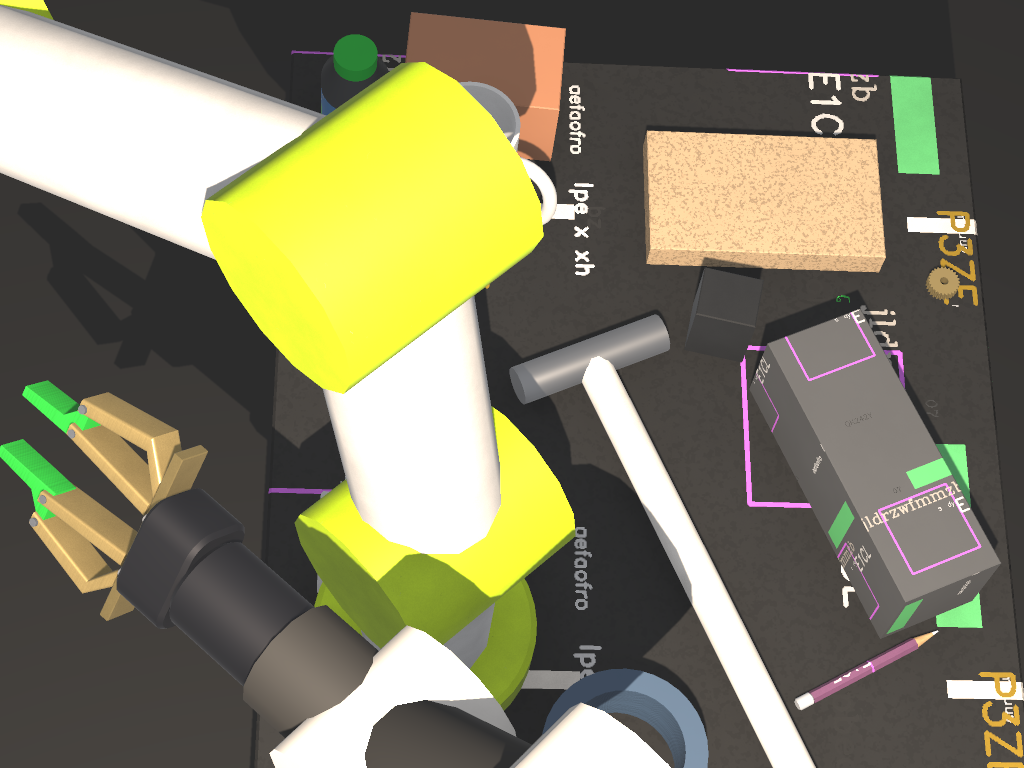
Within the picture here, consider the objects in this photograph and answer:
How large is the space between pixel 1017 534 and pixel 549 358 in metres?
0.967

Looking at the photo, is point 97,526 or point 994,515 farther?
point 994,515

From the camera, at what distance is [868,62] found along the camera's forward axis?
2.559 m

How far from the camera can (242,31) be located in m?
2.515

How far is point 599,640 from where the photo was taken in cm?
145.3

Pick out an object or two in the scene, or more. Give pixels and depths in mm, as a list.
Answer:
- block [724, 314]: 1499 mm
- hammer [667, 514]: 1468 mm

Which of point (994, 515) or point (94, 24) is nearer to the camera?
point (994, 515)

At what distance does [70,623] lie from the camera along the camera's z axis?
2202 mm

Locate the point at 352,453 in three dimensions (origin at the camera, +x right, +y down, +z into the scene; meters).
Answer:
(-0.083, 0.036, 1.150)

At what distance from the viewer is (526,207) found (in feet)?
3.360

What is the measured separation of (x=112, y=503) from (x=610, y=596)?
0.924m

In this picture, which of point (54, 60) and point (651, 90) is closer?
point (54, 60)

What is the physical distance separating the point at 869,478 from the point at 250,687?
21.50 inches

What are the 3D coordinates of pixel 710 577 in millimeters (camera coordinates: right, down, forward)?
(130, 127, 1450)

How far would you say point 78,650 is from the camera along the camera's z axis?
2191 mm

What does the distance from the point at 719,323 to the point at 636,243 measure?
11.2cm

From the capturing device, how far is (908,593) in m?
1.404

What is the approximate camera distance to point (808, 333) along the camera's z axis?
1.478 meters
